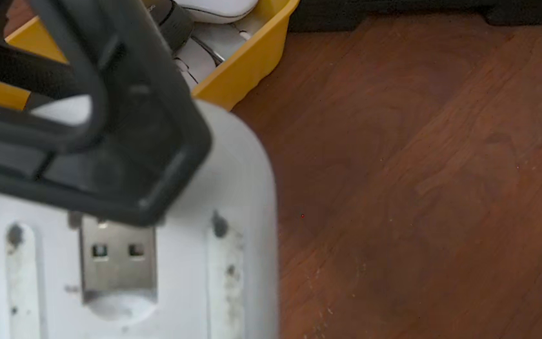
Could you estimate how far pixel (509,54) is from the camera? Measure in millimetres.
392mm
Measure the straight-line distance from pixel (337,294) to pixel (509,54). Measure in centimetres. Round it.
23cm
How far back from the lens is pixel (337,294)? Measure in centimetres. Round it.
28cm
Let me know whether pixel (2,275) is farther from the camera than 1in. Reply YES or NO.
YES
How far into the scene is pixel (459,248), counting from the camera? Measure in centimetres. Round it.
30cm
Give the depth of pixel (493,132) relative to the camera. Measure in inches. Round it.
14in
